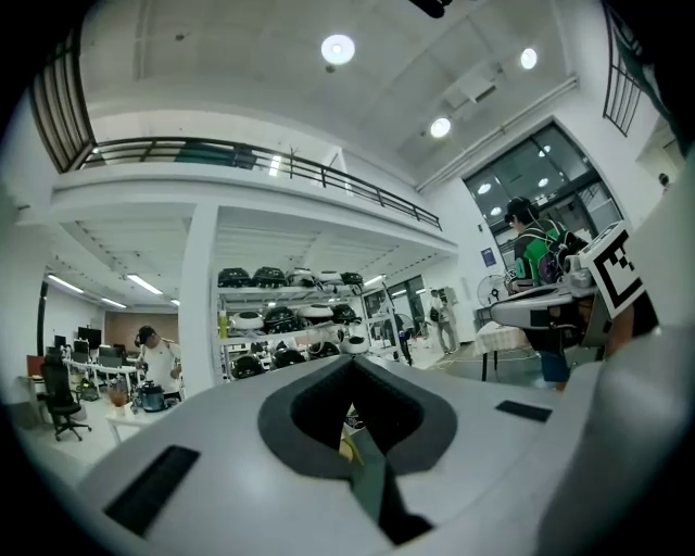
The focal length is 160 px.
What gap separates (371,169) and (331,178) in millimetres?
1869

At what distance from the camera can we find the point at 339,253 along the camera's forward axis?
3.493 m

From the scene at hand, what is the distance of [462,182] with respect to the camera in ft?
13.442

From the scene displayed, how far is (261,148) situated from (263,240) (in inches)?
56.16

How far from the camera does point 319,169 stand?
8.298 feet

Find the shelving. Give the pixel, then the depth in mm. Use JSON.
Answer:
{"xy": [285, 336], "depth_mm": 1340}

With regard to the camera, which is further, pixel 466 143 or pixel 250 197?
pixel 466 143

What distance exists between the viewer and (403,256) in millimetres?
4453

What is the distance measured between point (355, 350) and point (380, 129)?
520.9cm

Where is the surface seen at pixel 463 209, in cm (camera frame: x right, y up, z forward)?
(333.4, 194.7, 409.9)

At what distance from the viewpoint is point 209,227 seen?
3.750ft

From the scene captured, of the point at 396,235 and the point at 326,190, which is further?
the point at 396,235

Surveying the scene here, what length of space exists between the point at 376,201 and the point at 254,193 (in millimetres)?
2304

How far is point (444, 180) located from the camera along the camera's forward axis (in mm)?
4455

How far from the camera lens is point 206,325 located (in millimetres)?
947

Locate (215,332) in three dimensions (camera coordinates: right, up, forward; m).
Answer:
(-1.053, -0.455, 1.035)

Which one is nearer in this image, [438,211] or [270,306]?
[270,306]

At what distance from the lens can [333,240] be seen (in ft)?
9.611
